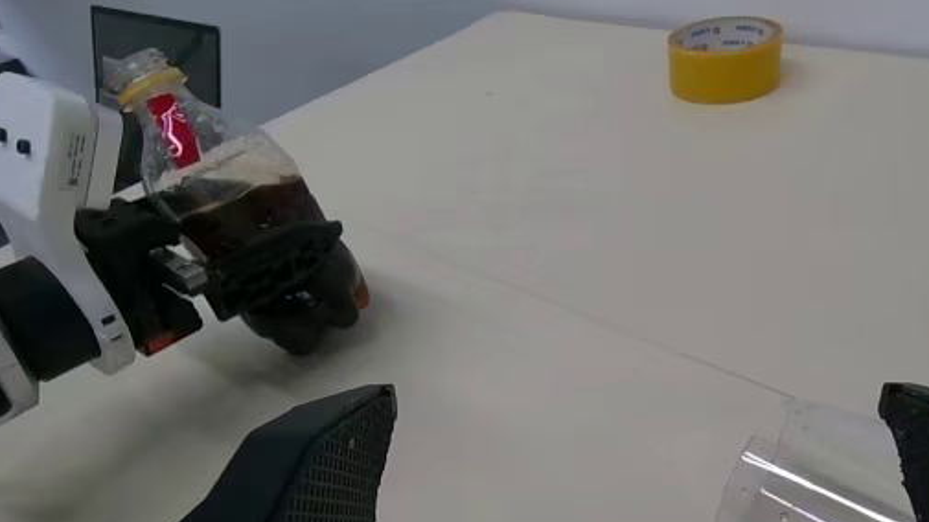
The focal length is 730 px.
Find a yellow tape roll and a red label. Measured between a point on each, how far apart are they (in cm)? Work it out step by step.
Yellow tape roll: pixel (727, 57), depth ≈ 51.4 cm
Red label: pixel (166, 113), depth ≈ 30.8 cm
Gap in the image plane ≈ 30.4 cm
Depth gap = 51.4 - 30.8 = 20.6 cm
Distance = √(gap in the image plane² + depth gap²) = √(30.4² + 20.6²) = 36.7 cm
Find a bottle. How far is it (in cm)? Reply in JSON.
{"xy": [216, 173], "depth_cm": 31.3}
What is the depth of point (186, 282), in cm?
30.1
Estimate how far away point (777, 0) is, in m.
0.60
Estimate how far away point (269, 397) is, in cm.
35.7
